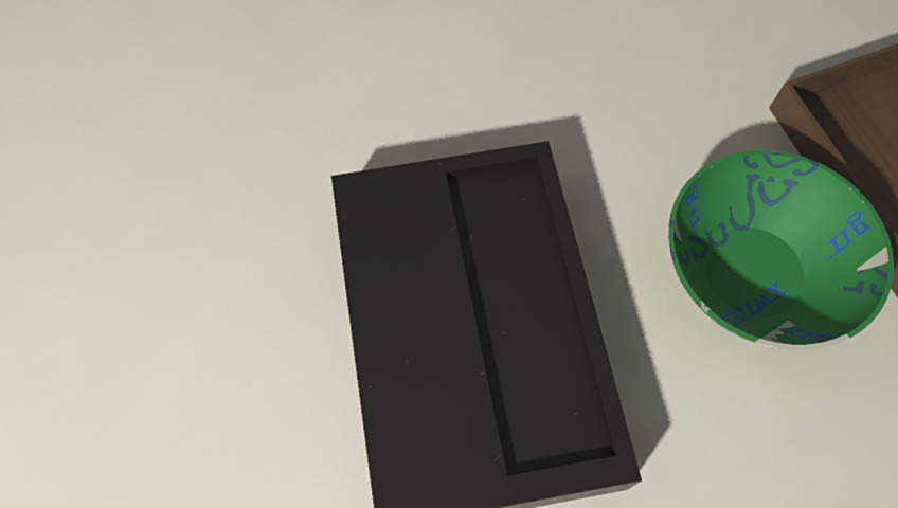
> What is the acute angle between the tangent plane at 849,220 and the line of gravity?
Approx. 33°
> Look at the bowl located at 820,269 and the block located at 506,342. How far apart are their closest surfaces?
Approx. 3.3 centimetres
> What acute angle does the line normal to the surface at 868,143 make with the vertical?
Approx. 0°
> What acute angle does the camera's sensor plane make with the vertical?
Approx. 66°
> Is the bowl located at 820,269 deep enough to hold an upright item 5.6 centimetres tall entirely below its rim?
No
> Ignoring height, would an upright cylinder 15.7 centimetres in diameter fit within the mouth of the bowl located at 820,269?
No
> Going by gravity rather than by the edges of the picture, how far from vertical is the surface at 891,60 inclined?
Approx. 0°
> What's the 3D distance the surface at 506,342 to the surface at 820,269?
Approx. 13.4 centimetres
